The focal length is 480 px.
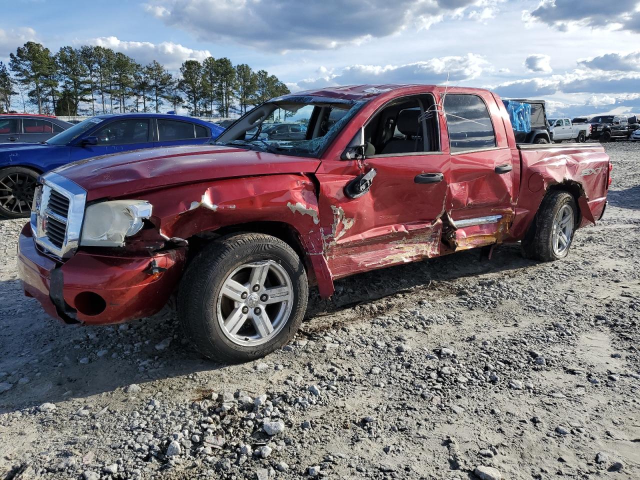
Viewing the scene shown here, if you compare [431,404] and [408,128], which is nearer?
[431,404]

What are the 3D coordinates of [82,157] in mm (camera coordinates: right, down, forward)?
(-3587, -1241, 7309)

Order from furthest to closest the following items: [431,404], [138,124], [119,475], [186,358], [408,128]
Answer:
[138,124] → [408,128] → [186,358] → [431,404] → [119,475]

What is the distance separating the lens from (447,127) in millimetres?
4285

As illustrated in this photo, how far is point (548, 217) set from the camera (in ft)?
17.3

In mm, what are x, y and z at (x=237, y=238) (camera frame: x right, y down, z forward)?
(-520, -8, 3064)

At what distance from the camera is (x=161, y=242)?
2.89 meters

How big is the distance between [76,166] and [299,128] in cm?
183

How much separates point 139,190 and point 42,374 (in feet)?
4.48

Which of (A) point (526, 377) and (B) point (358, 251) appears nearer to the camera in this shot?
(A) point (526, 377)

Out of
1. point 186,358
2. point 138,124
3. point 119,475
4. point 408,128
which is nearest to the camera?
point 119,475

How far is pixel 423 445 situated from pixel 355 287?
2.32 meters

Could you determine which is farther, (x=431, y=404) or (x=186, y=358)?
(x=186, y=358)

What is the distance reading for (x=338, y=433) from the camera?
8.31 feet

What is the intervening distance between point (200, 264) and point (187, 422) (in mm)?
900

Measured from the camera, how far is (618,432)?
101 inches

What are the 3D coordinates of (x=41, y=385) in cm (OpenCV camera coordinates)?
(-170, 89, 296)

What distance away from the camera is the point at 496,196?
15.3 ft

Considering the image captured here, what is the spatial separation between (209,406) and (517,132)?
17.8m

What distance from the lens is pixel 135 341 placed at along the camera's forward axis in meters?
3.53

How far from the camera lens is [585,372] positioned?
10.5 ft

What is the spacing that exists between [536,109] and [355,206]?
748 inches

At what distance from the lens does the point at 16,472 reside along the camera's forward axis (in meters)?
2.24
